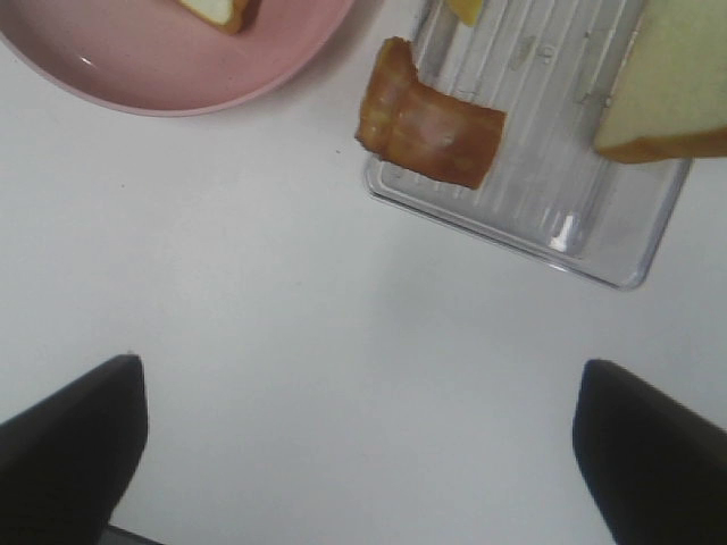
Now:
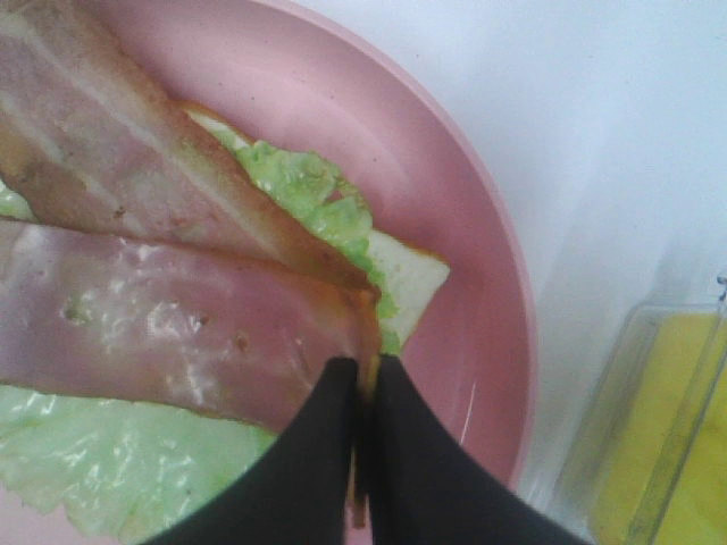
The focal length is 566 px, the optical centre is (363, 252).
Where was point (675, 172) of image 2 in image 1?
out of view
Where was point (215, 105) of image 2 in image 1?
out of view
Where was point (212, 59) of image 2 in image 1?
out of view
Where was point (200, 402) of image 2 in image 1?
out of view
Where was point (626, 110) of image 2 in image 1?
out of view
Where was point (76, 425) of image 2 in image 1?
out of view
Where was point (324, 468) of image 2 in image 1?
on the gripper
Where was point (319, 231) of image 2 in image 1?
out of view
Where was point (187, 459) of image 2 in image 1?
out of view
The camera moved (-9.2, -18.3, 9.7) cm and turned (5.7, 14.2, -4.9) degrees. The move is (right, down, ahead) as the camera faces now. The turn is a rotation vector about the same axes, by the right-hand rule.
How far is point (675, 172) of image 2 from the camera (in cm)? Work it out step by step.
In image 1: out of view, so can't triangulate
Depth by eye ≈ 21.7 cm
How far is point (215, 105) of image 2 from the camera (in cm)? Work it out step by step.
In image 1: out of view, so can't triangulate
Depth by eye ≈ 17.6 cm
